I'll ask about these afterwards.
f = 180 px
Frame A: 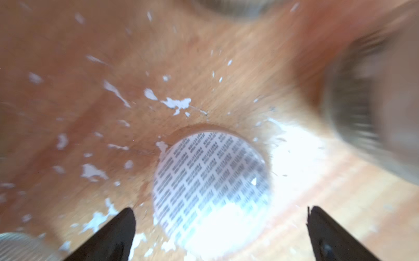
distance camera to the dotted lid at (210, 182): 126 mm.
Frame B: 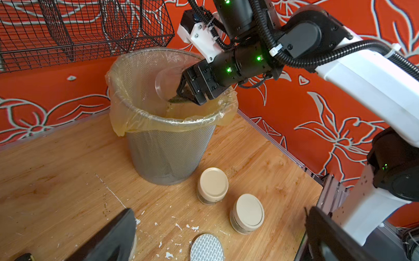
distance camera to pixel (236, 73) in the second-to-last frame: 120 mm.
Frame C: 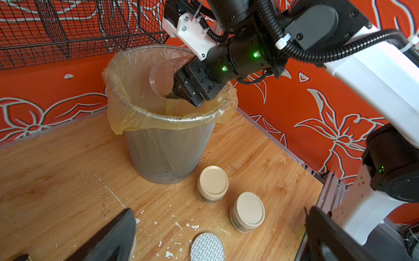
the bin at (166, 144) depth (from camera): 384 mm.
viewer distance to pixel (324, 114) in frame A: 122 mm.
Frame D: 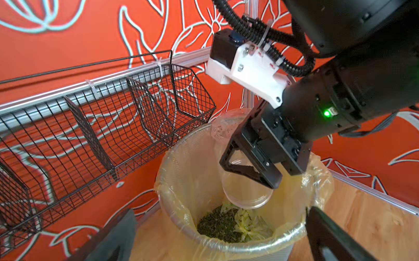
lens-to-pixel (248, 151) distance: 186 mm.
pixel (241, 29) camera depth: 153 mm.
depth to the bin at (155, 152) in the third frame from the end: 410 mm.
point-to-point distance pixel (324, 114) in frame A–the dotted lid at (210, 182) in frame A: 93 mm.
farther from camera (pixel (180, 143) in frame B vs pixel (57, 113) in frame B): Pixel (57, 113) in frame B.
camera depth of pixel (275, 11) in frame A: 111 mm.
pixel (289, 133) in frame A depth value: 126 mm.
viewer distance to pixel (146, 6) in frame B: 506 mm.
